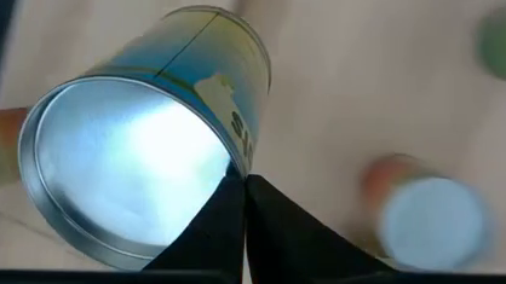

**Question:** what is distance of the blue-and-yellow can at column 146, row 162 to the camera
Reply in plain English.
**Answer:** Around 115 mm.

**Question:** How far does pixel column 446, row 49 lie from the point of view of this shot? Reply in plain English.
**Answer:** Depth: 355 mm.

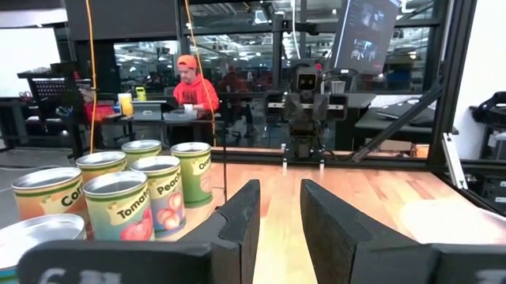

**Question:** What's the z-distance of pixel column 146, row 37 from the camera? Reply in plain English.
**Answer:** Close to 3556 mm.

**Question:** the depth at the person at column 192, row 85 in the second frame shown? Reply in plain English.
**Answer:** About 2698 mm from the camera.

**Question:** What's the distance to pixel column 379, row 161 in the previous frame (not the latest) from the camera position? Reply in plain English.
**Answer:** Close to 370 mm.

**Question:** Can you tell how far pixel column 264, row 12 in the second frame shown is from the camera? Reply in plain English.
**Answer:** 3546 mm, roughly.

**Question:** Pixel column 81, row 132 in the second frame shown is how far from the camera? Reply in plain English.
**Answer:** Close to 2543 mm.

